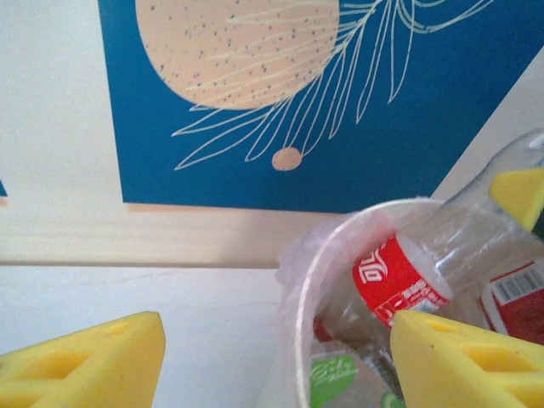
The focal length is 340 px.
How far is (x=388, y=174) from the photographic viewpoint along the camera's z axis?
1.434ft

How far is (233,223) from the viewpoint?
466 millimetres

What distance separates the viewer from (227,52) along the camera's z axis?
29.9cm

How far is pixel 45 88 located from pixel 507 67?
458mm

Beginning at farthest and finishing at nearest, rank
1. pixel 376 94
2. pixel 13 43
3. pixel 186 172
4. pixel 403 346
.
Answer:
pixel 186 172, pixel 376 94, pixel 13 43, pixel 403 346

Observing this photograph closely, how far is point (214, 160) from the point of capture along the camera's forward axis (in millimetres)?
384

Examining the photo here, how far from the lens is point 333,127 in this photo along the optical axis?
14.72 inches

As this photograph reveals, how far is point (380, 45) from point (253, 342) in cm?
38.6

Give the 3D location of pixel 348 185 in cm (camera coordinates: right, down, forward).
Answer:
(10.0, -2.3, 44.1)

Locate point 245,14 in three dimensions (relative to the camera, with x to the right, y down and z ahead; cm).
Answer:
(-2.3, -15.8, 27.9)

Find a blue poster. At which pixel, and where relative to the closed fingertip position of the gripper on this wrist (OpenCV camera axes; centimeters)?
(408, 144), offset (16.4, -10.6, 31.2)

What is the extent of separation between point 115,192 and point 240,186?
0.15 metres

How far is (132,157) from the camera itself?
36.6 cm

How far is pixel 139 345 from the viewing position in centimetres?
7.9

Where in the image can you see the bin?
(299,339)

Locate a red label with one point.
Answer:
(399, 285)

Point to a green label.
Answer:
(336, 378)

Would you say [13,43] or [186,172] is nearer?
[13,43]

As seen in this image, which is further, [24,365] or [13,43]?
[13,43]

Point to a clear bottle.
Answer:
(484, 229)

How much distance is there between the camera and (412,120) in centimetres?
37.9

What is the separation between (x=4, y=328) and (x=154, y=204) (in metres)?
0.23
